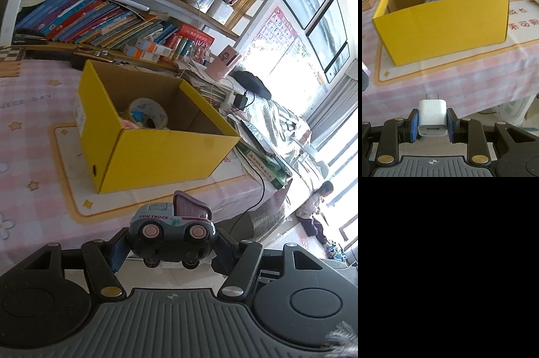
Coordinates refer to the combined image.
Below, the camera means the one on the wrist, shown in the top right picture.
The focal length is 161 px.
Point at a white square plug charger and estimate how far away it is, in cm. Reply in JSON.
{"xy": [432, 119], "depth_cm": 11.2}
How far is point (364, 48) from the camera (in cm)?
39.5
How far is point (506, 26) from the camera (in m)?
0.278
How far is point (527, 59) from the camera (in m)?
0.272
